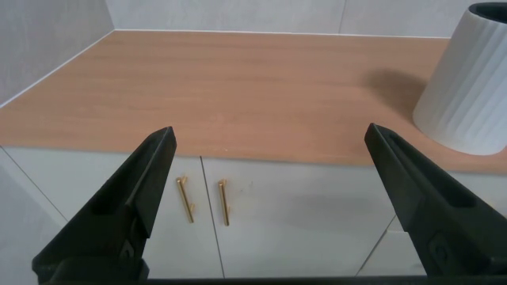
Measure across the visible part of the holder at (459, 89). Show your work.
Physical size ≈ 19.9 cm
Opposite edges: (459, 20), (459, 151)
Size in pixels = 151 - 20 = 131 px
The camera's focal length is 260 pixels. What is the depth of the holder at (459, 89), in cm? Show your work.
Distance from the camera = focal length * physical size / size in pixels = 260 * 19.9 / 131 = 39.5 cm
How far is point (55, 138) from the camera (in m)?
0.448
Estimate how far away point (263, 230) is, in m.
0.621
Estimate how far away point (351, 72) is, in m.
0.630
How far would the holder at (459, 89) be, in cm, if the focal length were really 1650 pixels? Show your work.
Distance from the camera = focal length * physical size / size in pixels = 1650 * 19.9 / 131 = 250.6 cm
